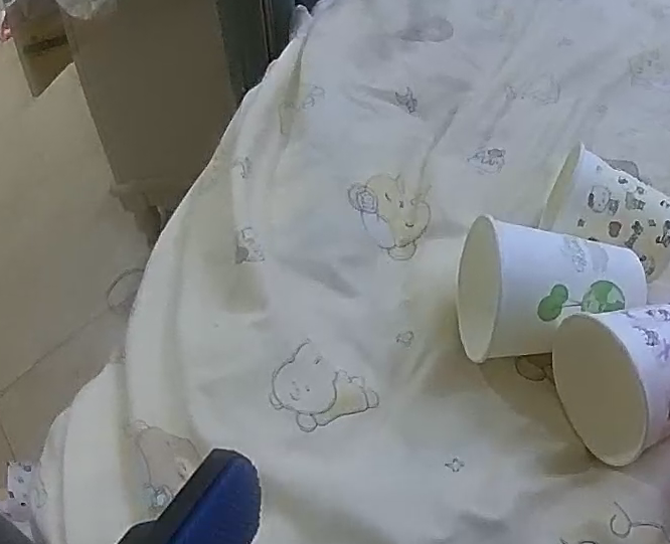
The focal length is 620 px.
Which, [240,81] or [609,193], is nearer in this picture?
[609,193]

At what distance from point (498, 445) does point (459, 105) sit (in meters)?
0.300

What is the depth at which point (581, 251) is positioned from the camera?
0.907ft

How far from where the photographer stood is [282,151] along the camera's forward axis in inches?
15.77

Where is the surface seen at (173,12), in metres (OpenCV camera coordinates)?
(-0.251, -0.359, 0.816)

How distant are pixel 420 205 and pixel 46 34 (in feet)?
2.813

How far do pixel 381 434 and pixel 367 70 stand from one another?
0.992ft

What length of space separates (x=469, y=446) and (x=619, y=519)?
0.251 feet

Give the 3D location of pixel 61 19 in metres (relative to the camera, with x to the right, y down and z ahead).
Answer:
(-0.480, -0.401, 0.900)

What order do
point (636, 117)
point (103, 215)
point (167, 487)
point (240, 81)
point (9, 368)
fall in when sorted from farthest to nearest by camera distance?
point (103, 215), point (9, 368), point (240, 81), point (636, 117), point (167, 487)

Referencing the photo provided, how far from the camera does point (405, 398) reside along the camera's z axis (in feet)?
0.973

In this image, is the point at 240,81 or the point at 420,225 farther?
the point at 240,81

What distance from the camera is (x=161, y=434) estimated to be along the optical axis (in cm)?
26.7

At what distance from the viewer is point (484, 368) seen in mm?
302

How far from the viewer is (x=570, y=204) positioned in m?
0.309

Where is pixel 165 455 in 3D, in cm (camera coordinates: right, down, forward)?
(-7.7, 7.7, 25.5)

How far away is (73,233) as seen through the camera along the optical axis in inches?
51.58

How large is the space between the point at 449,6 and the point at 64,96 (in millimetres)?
1669

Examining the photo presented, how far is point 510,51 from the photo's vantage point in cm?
53.8

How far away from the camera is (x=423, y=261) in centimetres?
36.8

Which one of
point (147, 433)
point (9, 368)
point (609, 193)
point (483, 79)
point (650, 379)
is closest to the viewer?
point (650, 379)

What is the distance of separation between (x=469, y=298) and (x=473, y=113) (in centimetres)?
21.7

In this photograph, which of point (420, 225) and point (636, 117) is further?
point (636, 117)
